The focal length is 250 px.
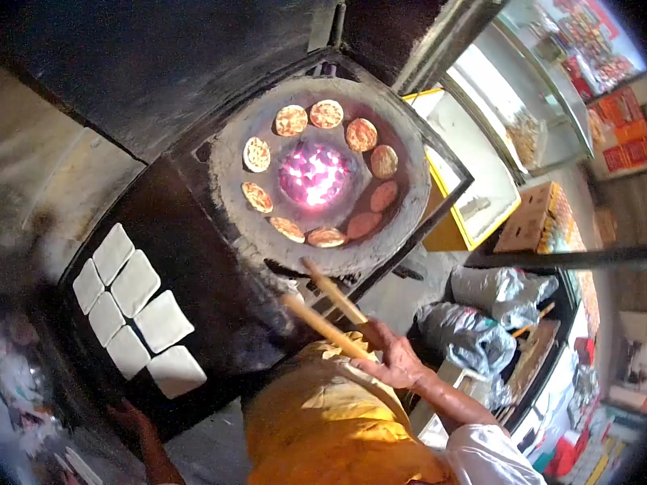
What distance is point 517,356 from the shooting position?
852mm

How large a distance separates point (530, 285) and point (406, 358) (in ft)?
3.01

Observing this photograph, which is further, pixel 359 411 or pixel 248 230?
pixel 248 230

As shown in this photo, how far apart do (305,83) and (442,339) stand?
3.922ft

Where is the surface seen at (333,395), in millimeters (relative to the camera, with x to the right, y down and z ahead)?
(20, 266, 374)

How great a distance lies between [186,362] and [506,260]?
4.669ft

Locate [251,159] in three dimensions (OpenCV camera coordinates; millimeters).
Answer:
(-198, -234, 648)

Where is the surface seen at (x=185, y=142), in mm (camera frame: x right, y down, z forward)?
(-365, -272, 553)

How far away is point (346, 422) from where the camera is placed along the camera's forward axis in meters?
0.30

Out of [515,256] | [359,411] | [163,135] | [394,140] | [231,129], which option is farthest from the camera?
[515,256]

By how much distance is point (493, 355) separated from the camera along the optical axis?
0.82 metres

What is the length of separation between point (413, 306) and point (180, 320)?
3.968 feet

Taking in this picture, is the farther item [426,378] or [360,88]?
[360,88]

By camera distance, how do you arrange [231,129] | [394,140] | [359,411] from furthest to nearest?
[394,140], [231,129], [359,411]

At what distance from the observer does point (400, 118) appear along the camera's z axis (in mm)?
622

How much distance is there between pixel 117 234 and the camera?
492 mm

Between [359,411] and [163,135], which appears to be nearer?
[359,411]

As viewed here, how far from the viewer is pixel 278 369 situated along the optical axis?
503mm

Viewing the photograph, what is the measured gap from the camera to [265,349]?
0.50 metres

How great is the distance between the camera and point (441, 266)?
1.35 metres

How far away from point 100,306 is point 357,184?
837mm

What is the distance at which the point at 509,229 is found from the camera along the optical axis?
1.14m

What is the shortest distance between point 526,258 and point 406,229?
0.94m
